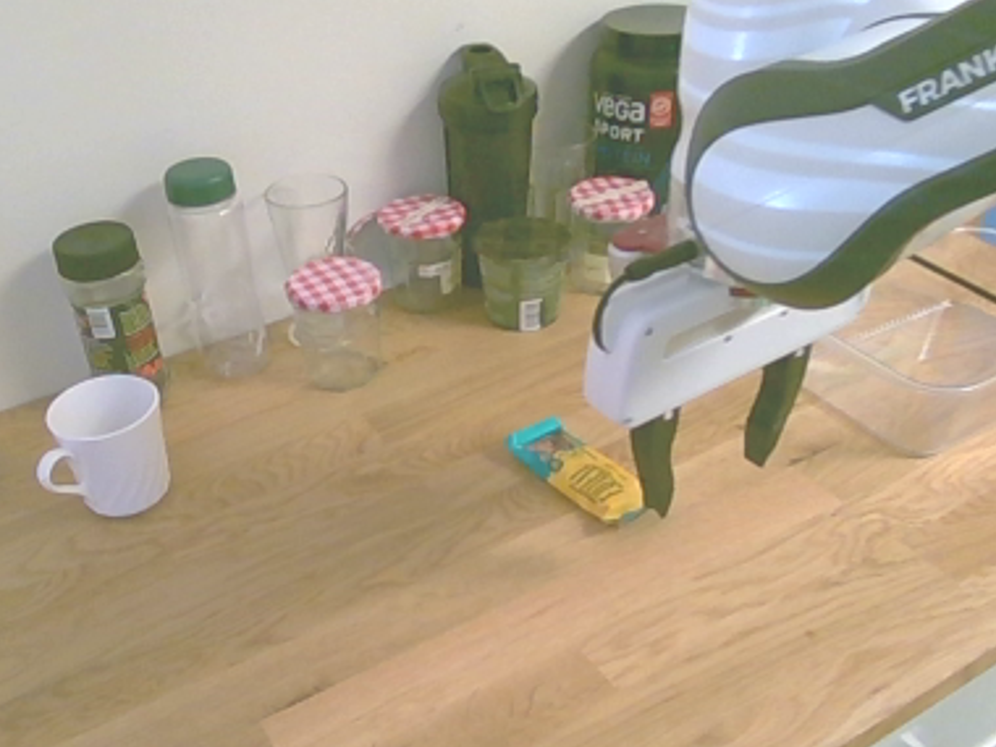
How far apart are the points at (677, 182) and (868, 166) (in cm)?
18.6
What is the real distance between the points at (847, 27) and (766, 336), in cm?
18.9
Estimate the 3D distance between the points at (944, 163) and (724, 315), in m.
0.224
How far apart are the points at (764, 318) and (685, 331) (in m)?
0.060
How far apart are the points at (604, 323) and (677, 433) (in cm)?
10.9
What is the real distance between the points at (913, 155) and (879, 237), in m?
0.032
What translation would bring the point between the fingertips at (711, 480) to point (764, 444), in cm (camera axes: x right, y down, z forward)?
3.5, -2.4, 0.2
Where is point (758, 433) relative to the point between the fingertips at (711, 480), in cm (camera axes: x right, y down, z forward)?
3.2, -3.1, 0.3
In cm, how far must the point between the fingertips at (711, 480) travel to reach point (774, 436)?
5.0
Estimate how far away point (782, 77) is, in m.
0.388
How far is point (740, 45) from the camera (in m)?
0.475
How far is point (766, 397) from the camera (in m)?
0.664
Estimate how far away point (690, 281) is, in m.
0.555
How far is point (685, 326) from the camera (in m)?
0.555
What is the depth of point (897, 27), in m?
0.423
